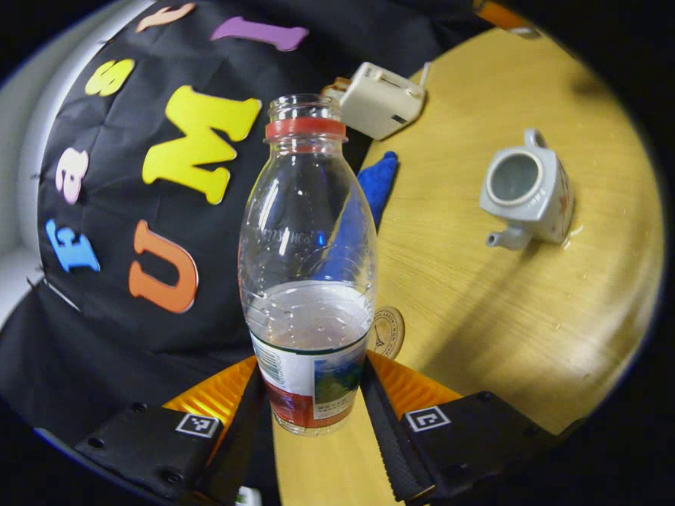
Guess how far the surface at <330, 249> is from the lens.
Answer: The depth at the surface at <330, 249> is 8.4 centimetres.
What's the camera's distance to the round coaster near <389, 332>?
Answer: The round coaster near <389, 332> appears at a camera distance of 28.4 centimetres.
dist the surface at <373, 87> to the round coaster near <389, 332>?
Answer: Measured point to point, the surface at <373, 87> and the round coaster near <389, 332> are 44.8 centimetres apart.
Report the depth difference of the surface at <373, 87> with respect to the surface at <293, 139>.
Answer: The depth of the surface at <373, 87> minus the depth of the surface at <293, 139> comes out to 24.5 centimetres.
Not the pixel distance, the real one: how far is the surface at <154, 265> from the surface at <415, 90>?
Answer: The segment joining the surface at <154, 265> and the surface at <415, 90> has a length of 85.9 centimetres.
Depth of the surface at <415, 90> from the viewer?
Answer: The range from the camera to the surface at <415, 90> is 34.6 centimetres.
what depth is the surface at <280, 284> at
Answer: Seen from the camera, the surface at <280, 284> lies at a depth of 8.4 centimetres.
